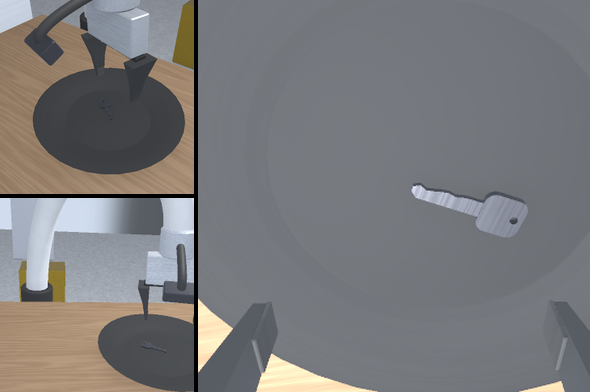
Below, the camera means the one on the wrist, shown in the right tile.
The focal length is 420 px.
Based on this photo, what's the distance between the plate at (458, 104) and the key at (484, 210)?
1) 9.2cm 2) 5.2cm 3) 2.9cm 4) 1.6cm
2
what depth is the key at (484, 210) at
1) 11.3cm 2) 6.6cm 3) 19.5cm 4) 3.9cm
3
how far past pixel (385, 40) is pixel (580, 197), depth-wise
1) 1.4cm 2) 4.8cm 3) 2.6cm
3
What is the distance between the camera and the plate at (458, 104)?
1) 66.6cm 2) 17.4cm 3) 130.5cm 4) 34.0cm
2
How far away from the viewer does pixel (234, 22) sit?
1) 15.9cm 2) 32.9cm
1
